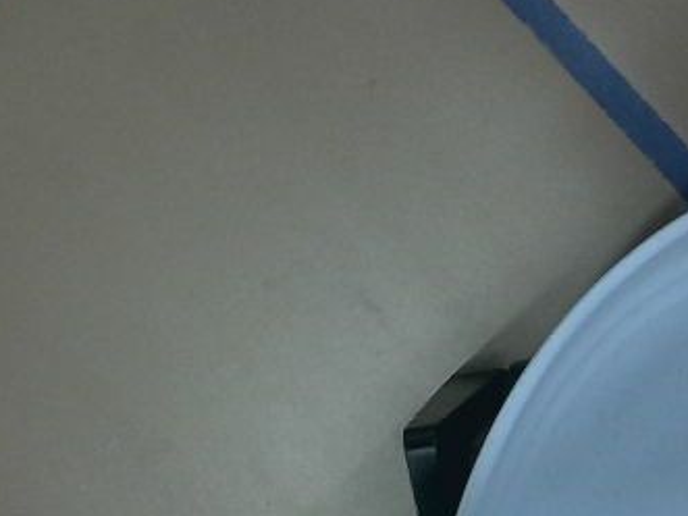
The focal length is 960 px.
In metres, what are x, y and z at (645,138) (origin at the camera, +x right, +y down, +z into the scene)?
(0.081, -0.032, 0.258)

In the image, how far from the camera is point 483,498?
18.2 centimetres

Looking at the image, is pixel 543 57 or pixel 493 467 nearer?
pixel 493 467

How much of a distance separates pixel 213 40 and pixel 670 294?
152mm

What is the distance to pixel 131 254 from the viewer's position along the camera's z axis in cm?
29.4

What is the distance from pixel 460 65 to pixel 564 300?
2.80 inches

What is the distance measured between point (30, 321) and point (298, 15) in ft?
0.407

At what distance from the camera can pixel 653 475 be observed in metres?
0.219

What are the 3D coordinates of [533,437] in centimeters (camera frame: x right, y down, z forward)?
(3.9, 3.7, 19.7)

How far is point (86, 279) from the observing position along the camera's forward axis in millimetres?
298

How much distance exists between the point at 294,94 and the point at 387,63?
2.8cm

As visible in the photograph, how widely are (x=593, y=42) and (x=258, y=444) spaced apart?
14.9cm

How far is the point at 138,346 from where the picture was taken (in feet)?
0.969

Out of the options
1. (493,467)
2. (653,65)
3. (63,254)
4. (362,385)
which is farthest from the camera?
(63,254)

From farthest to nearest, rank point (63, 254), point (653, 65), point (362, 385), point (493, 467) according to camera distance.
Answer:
1. point (63, 254)
2. point (362, 385)
3. point (653, 65)
4. point (493, 467)

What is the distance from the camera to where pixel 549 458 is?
0.679 ft

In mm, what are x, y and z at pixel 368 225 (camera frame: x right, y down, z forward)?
(7, -9, 277)

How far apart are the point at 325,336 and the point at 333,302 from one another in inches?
0.40

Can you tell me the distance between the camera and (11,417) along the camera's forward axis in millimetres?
306

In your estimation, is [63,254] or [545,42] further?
[63,254]

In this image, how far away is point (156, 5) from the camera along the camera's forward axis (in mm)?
289

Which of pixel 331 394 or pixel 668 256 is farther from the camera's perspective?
pixel 331 394

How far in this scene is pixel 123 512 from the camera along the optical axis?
0.299m
